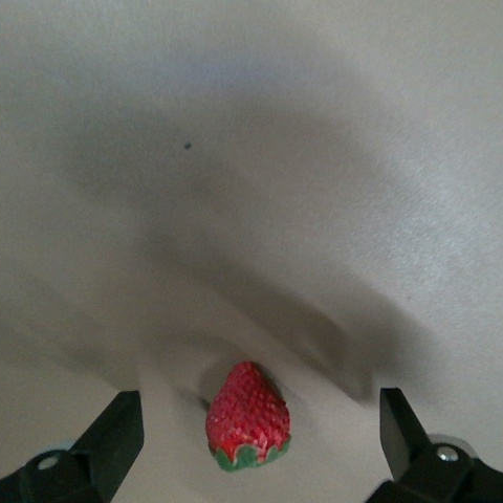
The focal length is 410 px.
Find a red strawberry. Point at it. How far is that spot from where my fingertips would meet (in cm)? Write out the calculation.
Where the fingertips would meet: pixel (262, 400), depth ≈ 16.4 cm
Red strawberry: pixel (247, 427), depth ≈ 14.0 cm
Forward = object depth - fingertip depth = 14.0 - 16.4 = -2.4 cm
Right of the fingertips ≈ -0.3 cm
Down from the fingertips ≈ 0.0 cm
Straight-line distance = sqrt(forward^2 + right^2 + down^2) = sqrt((-2.4)^2 + (-0.3)^2 + 0.0^2) = 2.4 cm
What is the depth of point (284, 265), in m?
0.150
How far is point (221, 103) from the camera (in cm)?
13.9
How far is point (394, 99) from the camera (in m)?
0.136
